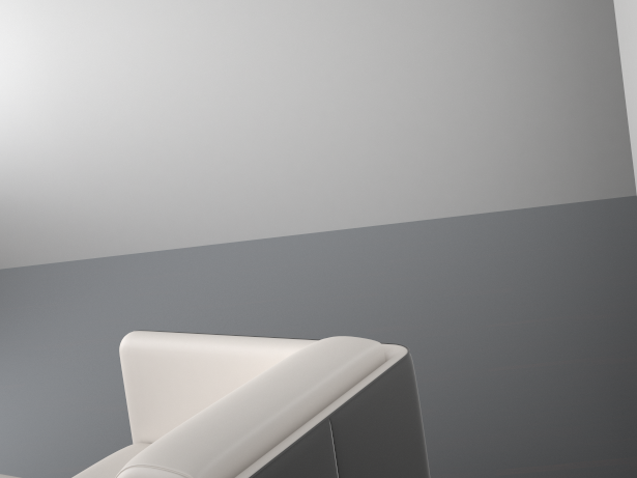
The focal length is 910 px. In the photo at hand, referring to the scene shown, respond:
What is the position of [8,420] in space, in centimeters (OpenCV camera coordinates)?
(-126, 72, 405)

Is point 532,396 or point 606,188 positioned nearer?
point 532,396

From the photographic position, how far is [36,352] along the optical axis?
4963 millimetres

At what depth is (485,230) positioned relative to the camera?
6.09m

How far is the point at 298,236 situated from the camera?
6.82 metres

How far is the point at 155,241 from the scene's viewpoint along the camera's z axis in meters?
7.09

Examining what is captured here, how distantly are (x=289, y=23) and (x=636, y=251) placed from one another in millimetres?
3001

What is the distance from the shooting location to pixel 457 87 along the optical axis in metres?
6.48

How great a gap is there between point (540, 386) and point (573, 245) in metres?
2.09

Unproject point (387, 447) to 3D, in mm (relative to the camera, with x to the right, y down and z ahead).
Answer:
(145, 421, 1960)

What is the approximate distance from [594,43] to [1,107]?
4.44 meters

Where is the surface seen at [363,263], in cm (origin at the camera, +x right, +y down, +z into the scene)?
(28, 15, 572)

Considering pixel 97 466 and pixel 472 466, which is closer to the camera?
pixel 97 466

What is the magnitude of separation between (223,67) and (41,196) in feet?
5.63

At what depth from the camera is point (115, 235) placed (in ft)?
23.4

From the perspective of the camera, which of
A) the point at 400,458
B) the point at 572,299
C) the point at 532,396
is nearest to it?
the point at 400,458

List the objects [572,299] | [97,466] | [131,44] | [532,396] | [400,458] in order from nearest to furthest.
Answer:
1. [400,458]
2. [97,466]
3. [532,396]
4. [572,299]
5. [131,44]

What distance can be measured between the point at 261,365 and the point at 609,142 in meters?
4.76

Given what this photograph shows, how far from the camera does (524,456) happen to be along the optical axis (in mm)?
2954

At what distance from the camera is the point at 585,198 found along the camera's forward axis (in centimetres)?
651

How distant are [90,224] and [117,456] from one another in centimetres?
485

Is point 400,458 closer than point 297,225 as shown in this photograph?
Yes

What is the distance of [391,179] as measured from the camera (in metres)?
6.71
